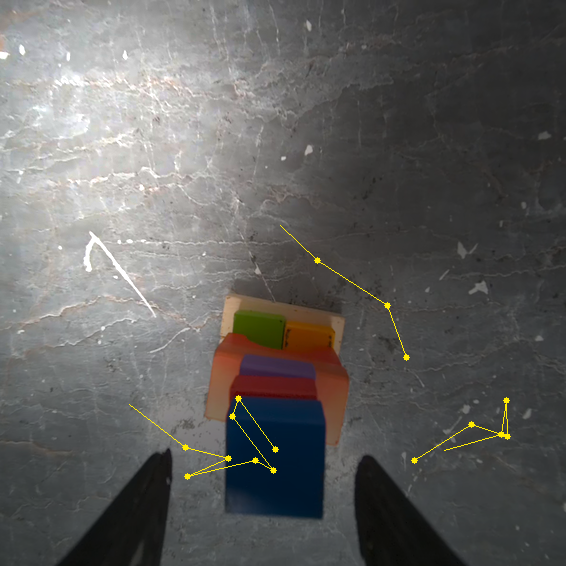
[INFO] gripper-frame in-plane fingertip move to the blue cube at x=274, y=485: 0.2 inches to the right, 0.1 inches down
